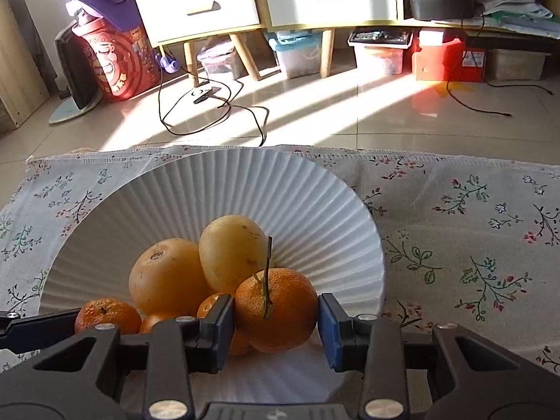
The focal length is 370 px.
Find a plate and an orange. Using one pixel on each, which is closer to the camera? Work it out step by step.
Plate: pixel (323, 231), depth ~ 21.8 cm
Orange: pixel (291, 319), depth ~ 13.2 cm
Depths: 13.2 < 21.8
Closer: orange
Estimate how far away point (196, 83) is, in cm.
117.2
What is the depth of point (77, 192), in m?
0.333
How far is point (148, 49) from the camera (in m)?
1.229
